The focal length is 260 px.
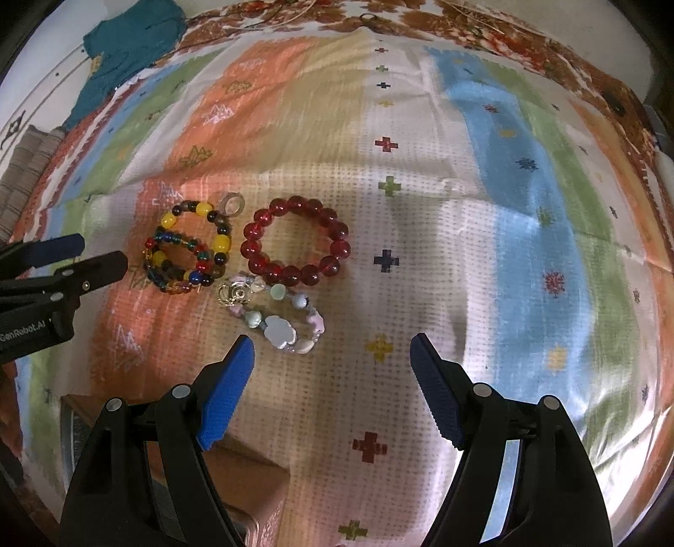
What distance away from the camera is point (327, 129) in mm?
209

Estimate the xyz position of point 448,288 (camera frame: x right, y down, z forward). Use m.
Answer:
(0.070, 0.008, 0.153)

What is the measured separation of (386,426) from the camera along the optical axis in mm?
125

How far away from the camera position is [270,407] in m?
0.138

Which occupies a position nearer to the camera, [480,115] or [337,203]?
[337,203]

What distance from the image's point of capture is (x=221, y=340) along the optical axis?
0.504 ft

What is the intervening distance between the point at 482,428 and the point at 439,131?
242 millimetres

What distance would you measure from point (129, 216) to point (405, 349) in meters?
0.266

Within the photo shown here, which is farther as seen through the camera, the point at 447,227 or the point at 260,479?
the point at 447,227

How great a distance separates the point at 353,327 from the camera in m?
0.150

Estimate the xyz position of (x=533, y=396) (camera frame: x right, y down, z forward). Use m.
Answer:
(0.138, 0.085, 0.127)

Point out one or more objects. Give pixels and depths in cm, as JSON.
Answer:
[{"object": "brown box", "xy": [249, 475], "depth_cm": 11.6}]

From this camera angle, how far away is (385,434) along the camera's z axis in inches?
4.84

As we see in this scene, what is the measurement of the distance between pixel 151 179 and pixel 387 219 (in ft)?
0.743

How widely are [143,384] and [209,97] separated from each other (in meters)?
0.336

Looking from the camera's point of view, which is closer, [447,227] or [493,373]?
[493,373]

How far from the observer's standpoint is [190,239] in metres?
0.181

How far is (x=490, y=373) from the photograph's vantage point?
135 mm
